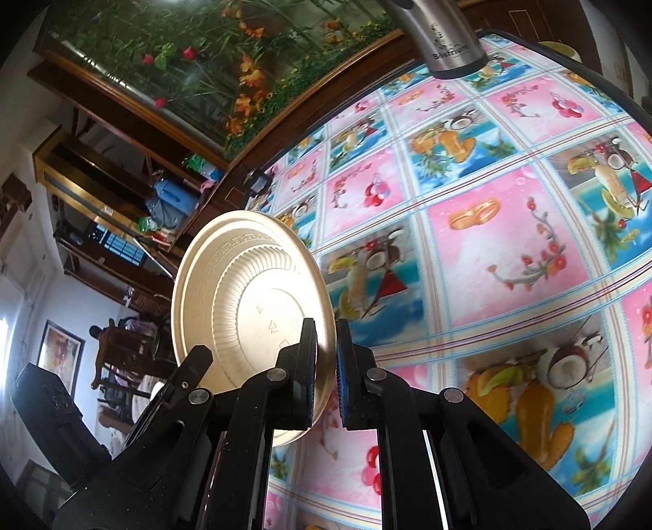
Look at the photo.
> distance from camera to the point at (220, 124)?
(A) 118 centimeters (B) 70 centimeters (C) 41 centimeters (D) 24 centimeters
(A)
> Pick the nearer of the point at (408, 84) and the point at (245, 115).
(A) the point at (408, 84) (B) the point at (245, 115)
(A)
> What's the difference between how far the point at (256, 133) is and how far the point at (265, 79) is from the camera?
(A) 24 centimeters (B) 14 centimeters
(A)
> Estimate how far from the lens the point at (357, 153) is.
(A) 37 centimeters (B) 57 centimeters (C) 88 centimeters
(A)
